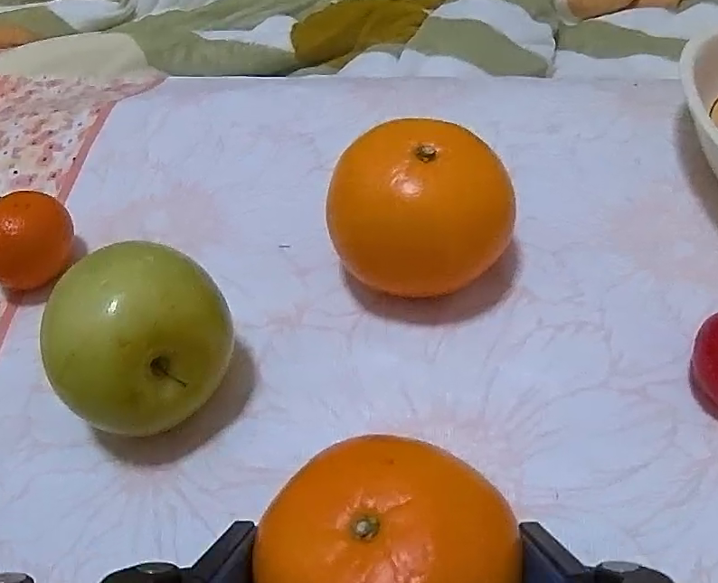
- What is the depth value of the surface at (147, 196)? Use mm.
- 262 mm.
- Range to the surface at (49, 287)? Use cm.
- 23.4 cm.
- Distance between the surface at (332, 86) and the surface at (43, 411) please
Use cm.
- 19.1 cm.
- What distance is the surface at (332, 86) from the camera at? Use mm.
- 305 mm.
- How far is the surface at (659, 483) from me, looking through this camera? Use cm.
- 16.9 cm.
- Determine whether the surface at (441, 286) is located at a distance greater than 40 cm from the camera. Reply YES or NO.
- NO.
